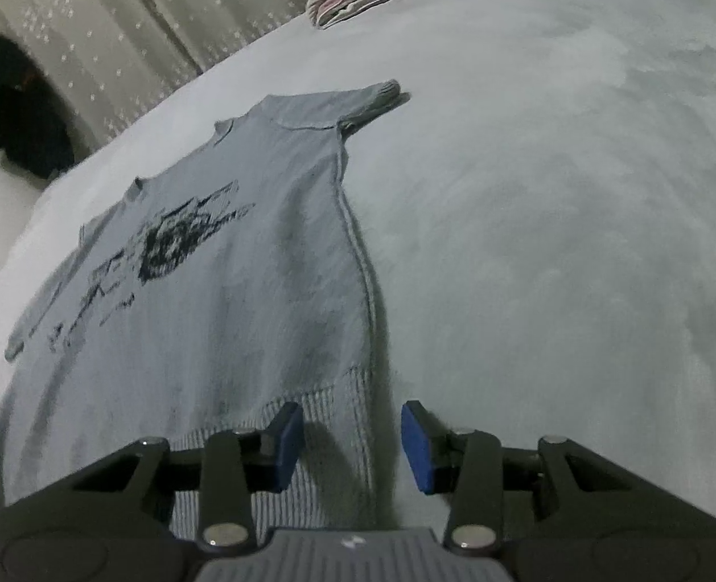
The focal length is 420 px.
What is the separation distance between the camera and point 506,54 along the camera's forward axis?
0.995 ft

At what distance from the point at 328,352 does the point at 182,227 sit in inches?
9.31

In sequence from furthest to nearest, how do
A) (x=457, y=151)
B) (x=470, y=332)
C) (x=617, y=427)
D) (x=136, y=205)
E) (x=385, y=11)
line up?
(x=385, y=11)
(x=136, y=205)
(x=457, y=151)
(x=470, y=332)
(x=617, y=427)

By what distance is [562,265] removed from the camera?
152 mm

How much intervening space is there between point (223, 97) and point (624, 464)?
816 millimetres

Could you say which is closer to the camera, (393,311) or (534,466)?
(534,466)

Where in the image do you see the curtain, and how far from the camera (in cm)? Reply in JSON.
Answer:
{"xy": [118, 18], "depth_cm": 170.4}

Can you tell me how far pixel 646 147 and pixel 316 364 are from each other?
191 millimetres

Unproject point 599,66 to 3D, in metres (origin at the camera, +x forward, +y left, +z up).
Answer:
(0.232, -0.170, 0.160)

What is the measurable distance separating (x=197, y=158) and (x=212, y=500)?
1.634 feet

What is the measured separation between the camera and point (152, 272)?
1.030ft

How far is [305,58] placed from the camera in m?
0.620

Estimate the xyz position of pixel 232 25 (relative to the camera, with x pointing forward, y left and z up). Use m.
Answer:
(1.922, 0.676, 1.469)

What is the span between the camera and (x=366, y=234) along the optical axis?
0.219m

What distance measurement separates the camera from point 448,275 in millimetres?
176

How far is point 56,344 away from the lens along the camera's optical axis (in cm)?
33.3

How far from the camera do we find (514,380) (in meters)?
0.131

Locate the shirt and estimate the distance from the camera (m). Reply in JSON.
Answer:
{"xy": [244, 297], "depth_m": 0.227}

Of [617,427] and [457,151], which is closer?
[617,427]
